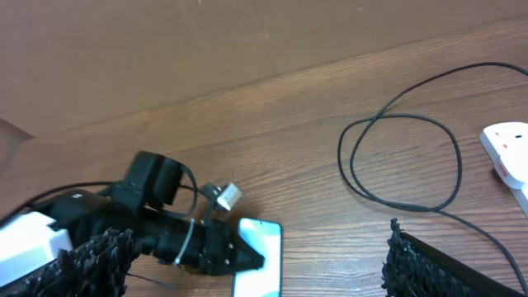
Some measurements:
* **TCP advance needed to reach the phone seen at <257, 283>:** 20.9 cm.
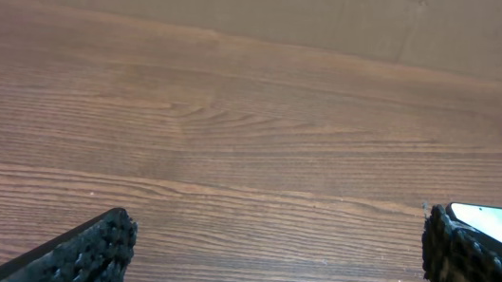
* **TCP advance needed to reach the phone seen at <493, 220>:** 17.1 cm.
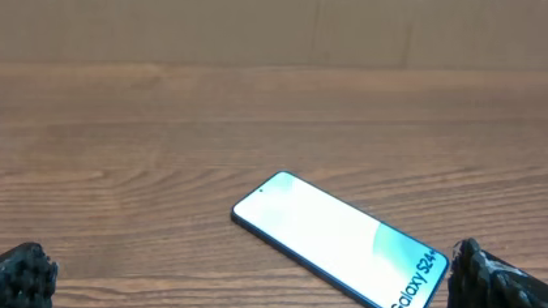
* **TCP advance needed to reach the phone seen at <376, 264>:** 15.7 cm.
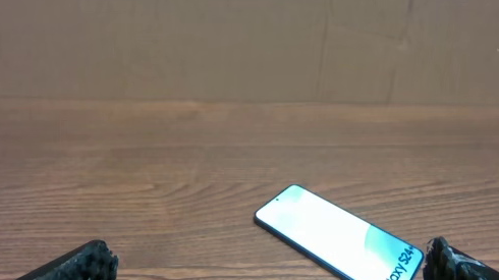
* **TCP advance needed to reach the phone seen at <367, 257>:** 15.7 cm.
